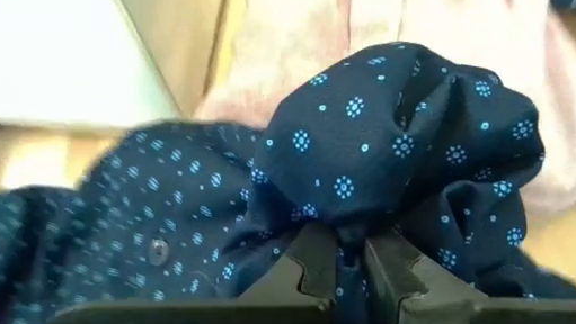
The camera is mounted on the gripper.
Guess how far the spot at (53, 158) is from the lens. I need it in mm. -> 318 mm
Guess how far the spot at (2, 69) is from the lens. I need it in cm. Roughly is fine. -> 23 cm
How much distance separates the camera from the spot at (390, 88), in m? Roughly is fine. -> 0.10 m
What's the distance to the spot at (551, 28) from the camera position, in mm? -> 217 mm
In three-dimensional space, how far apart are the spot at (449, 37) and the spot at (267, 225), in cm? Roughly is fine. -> 18 cm
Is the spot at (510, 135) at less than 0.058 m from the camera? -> nope
